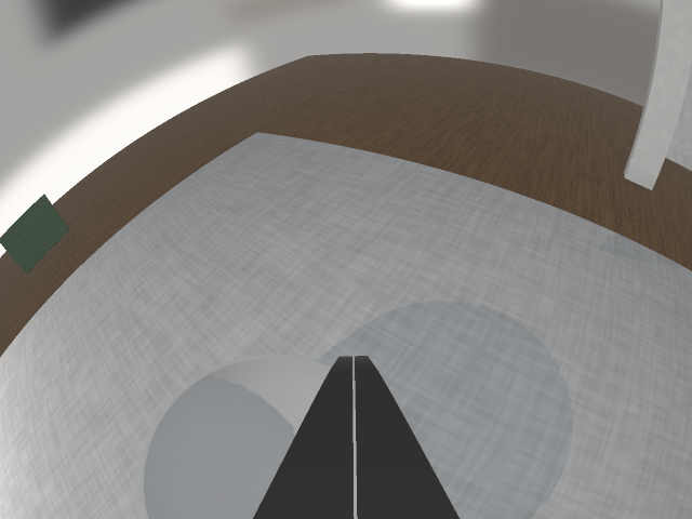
required vertical end effector shift to the bowl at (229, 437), wrist frame = Down: 97 millimetres
point (524, 220) distance from viewpoint = 308 millimetres
the bowl L/R of the jaws = Left
